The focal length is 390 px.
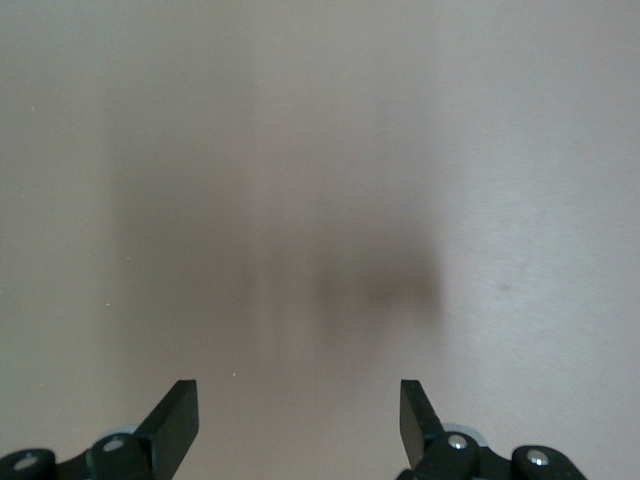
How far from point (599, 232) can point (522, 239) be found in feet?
0.127

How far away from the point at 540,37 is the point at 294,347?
23.6 cm

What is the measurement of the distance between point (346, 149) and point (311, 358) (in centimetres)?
13.7

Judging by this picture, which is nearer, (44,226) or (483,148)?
(483,148)

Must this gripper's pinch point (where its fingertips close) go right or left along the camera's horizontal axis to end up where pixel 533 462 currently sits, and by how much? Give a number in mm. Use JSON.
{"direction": "right", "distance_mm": 63}

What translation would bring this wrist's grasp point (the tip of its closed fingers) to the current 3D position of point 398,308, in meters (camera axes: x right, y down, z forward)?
(0.057, -0.023, 0.075)

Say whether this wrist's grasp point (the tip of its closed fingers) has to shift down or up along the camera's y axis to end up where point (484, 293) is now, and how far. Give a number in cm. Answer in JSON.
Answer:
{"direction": "up", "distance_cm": 3.4}

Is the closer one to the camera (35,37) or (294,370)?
(294,370)

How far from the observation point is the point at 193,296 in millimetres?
278

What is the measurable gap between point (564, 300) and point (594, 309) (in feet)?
0.050

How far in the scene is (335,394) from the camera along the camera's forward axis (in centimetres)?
25.1

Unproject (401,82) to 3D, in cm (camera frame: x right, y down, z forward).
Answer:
(4.8, -9.9, 23.7)

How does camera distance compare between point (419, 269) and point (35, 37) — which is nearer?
point (419, 269)

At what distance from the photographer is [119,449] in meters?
0.104

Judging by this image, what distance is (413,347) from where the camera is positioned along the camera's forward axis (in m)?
0.237

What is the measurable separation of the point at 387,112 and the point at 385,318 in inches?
5.03

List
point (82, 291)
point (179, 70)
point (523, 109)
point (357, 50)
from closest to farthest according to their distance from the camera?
point (523, 109) → point (357, 50) → point (179, 70) → point (82, 291)

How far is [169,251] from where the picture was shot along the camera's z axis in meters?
0.283

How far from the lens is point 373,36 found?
241mm

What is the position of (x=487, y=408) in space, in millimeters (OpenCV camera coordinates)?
(97, 96, 226)

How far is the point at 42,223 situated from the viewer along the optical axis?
0.316 metres

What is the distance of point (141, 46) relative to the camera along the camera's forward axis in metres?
0.287

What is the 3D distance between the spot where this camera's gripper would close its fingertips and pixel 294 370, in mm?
97

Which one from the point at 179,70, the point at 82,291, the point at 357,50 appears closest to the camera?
the point at 357,50

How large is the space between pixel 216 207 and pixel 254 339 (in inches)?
3.76

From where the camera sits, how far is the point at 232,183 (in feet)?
0.880

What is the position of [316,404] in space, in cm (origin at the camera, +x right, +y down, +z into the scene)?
(-0.4, 10.5, 25.4)
